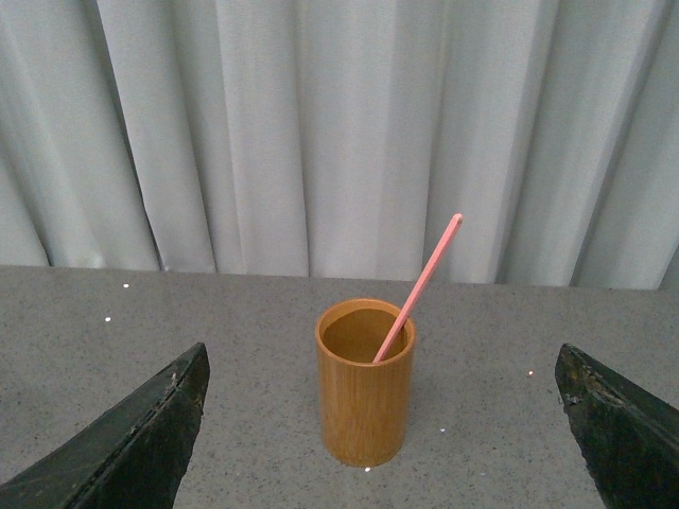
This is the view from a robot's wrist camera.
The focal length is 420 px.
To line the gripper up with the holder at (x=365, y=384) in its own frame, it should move 1.1 centimetres to the right and 17.4 centimetres down.
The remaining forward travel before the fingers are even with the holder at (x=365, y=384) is 15.5 centimetres.
